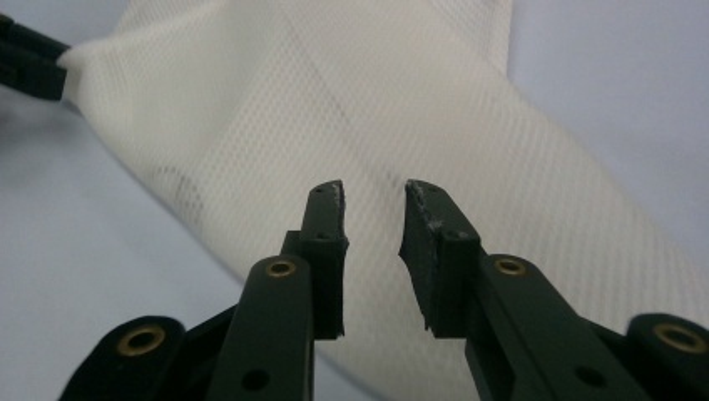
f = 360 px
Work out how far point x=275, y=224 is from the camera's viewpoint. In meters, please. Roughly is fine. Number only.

0.18

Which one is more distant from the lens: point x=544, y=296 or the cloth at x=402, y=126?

cloth at x=402, y=126

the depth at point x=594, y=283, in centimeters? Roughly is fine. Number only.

14

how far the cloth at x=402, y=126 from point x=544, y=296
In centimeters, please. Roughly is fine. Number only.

15

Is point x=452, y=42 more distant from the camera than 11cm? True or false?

True.

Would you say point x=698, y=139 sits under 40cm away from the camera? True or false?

True.

